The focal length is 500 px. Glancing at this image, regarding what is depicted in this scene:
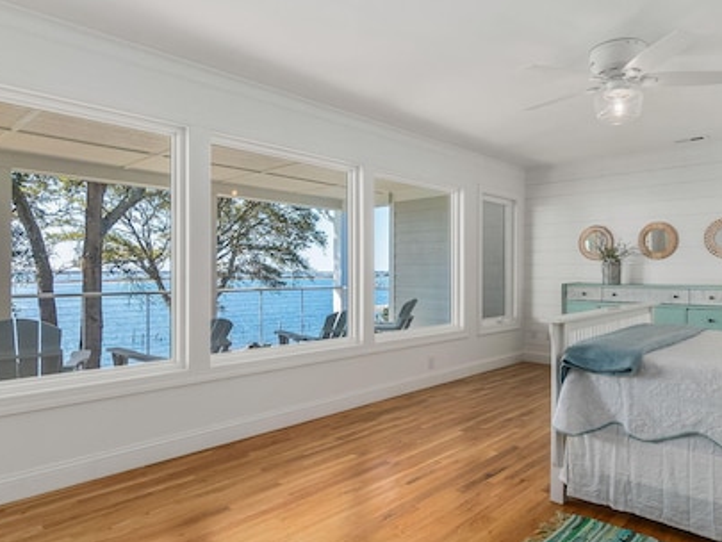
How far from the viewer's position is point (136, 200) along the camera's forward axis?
12.4 ft

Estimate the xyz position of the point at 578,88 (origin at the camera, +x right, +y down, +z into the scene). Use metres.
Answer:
(1.60, -1.33, 3.49)

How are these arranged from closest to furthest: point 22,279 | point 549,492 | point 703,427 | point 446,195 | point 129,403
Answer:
1. point 703,427
2. point 549,492
3. point 129,403
4. point 22,279
5. point 446,195

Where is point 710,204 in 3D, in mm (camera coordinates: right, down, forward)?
(3652, -697, 4761)

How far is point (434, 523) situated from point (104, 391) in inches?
80.3

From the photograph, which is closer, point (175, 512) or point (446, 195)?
point (175, 512)

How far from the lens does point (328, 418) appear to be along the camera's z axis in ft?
13.4

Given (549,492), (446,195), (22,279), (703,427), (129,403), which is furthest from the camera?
(446,195)

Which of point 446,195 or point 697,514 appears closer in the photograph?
point 697,514

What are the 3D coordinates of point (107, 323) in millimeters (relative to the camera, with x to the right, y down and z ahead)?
(-1791, 388, 3920)

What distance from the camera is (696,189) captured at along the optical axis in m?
4.85

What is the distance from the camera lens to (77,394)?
3039 millimetres

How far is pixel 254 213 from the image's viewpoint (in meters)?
4.71

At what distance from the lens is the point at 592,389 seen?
231cm

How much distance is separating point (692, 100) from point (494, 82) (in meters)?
1.64

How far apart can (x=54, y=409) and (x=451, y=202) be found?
13.2 ft

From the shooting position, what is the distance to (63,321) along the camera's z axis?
375 cm

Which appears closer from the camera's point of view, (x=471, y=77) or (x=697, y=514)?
(x=697, y=514)

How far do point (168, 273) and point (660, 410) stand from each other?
10.2 ft

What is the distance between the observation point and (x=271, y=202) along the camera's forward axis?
16.0 ft

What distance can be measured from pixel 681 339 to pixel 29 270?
422 centimetres

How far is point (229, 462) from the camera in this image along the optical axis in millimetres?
3230

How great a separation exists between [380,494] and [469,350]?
121 inches
